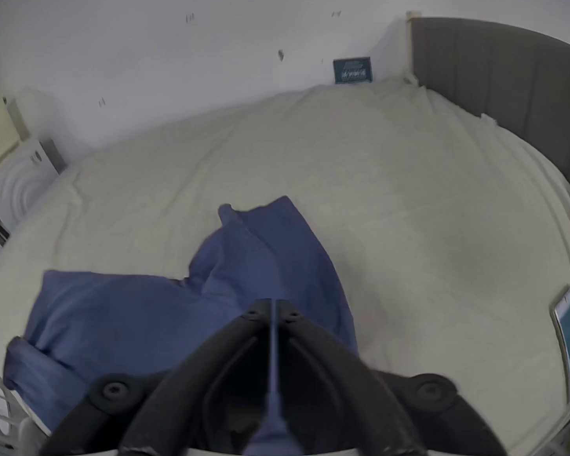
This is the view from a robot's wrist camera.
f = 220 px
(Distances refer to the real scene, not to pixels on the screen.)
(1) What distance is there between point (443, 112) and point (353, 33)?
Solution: Approximately 0.561 m.
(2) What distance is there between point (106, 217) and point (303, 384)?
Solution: Approximately 0.559 m.
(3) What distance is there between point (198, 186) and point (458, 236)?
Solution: Approximately 0.464 m.
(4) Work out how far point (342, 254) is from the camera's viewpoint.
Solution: Approximately 0.274 m.
